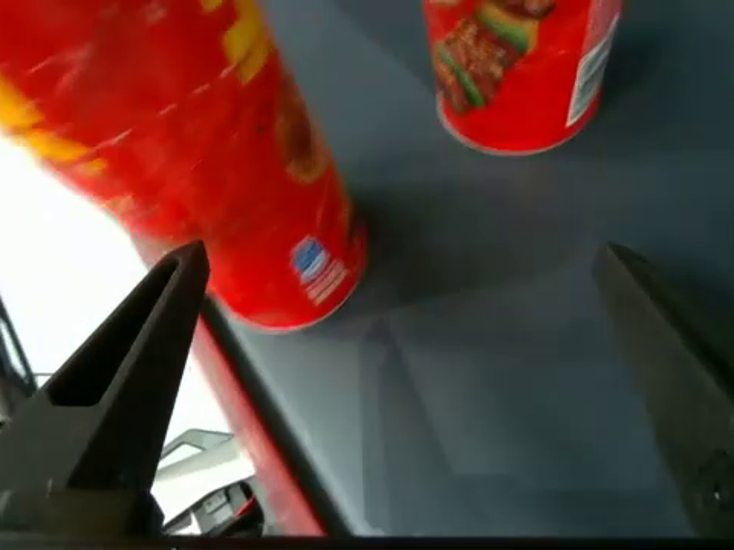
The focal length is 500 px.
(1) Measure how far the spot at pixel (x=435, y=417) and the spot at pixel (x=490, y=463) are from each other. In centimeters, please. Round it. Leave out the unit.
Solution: 2
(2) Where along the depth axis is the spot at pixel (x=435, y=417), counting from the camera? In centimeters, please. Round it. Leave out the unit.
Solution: 18
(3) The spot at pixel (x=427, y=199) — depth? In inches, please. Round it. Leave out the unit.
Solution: 8
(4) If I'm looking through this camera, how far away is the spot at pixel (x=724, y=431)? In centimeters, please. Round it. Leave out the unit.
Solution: 8
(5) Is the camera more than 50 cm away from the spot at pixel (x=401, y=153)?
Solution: No
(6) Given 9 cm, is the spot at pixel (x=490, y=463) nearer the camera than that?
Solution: No
